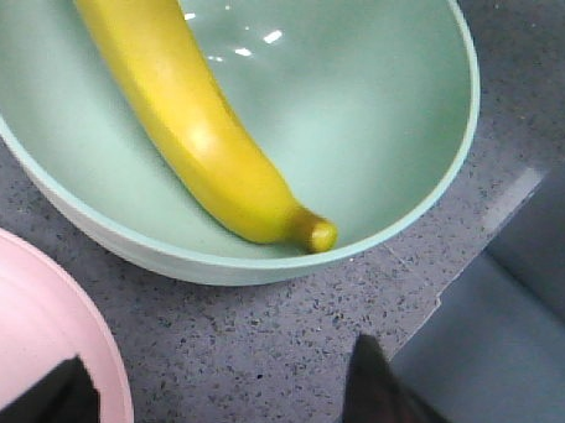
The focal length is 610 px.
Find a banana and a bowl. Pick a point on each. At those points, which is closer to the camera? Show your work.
Banana: pixel (145, 42), depth ~ 25.0 cm
Bowl: pixel (354, 93), depth ~ 29.3 cm
Depths: 25.0 < 29.3
Closer to the camera: banana
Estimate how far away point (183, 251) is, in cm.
19.4
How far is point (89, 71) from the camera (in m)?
0.29
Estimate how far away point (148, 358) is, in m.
0.27
